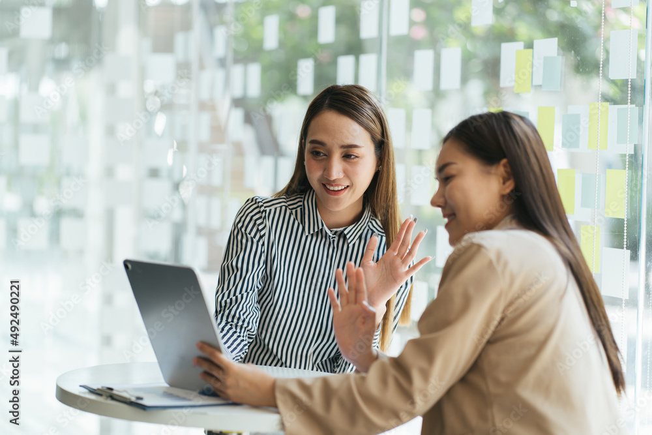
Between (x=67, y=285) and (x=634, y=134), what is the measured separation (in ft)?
8.29

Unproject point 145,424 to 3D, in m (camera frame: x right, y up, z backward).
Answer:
(-0.92, -1.05, -3.19)

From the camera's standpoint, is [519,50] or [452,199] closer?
[452,199]

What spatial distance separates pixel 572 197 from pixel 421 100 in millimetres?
853

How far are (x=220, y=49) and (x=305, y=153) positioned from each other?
5.67 ft

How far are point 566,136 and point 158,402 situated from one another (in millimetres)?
1571

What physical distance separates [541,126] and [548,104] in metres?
0.08

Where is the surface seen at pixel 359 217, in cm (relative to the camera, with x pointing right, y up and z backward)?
(10, 0, -189)

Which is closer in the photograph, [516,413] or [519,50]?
[516,413]

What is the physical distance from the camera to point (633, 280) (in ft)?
6.45

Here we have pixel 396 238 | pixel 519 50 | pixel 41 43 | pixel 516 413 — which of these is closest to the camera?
pixel 516 413

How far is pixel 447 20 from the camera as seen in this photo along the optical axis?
2596 millimetres

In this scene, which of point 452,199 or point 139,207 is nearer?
point 452,199

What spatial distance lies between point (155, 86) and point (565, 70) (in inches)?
76.8

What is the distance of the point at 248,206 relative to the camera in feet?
5.91

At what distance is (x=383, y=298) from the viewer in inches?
64.7

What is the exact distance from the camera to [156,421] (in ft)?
3.64

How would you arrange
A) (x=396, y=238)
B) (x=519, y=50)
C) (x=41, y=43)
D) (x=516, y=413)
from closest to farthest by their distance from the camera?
(x=516, y=413), (x=396, y=238), (x=519, y=50), (x=41, y=43)

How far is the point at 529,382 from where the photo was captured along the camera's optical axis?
102 centimetres

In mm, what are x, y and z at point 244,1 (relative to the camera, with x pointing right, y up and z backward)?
(-425, 1129, -3297)

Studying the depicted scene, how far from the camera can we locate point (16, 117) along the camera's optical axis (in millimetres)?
2926

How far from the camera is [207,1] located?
3.29 m

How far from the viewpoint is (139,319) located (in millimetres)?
3178
